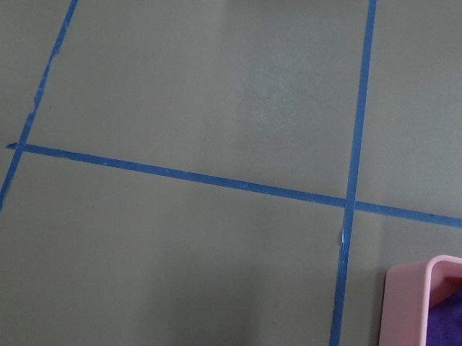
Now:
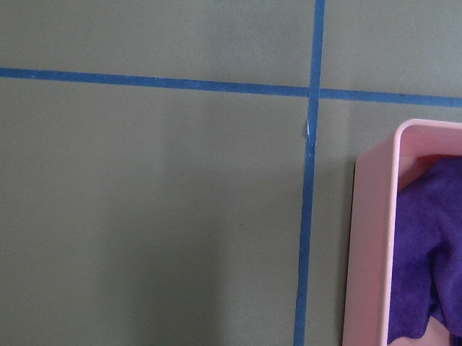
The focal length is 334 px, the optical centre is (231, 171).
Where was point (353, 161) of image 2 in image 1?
[383, 272]
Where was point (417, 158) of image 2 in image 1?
[445, 277]
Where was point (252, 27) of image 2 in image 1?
[297, 141]
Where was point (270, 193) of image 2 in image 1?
[303, 294]
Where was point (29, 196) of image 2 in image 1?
[84, 270]
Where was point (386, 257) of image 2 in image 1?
out of view
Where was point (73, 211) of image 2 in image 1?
[121, 289]
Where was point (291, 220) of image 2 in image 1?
[322, 324]
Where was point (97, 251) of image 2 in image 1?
[136, 331]
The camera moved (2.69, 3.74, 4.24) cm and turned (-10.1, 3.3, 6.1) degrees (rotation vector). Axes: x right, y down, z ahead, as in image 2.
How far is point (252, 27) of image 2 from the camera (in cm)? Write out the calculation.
In image 1: (297, 141)
Lens distortion: small
Without the rotation = (297, 141) rotated by (10.1, -3.3, -6.1) degrees = (272, 75)
Parallax in y = 75 - 27 = 48 px
Pixels from centre = 75 - 171 = -96 px
Depth = (focal length · move down - pixels from centre · move ahead) / parallax = (334 · 3.74 - (-96) · 4.24) / 48 = (1249.16 - (-407.04)) / 48 = 1656.2 / 48 = 34.5 cm
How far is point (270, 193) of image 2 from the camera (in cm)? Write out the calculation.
In image 1: (303, 294)
Lens distortion: small
Without the rotation = (303, 294) rotated by (10.1, -3.3, -6.1) degrees = (289, 223)
Parallax in y = 223 - 193 = 30 px
Pixels from centre = 223 - 171 = 52 px
Depth = (focal length · move down - pixels from centre · move ahead) / parallax = (334 · 3.74 - 52 · 4.24) / 30 = (1249.16 - 220.48) / 30 = 1028.68 / 30 = 34.3 cm
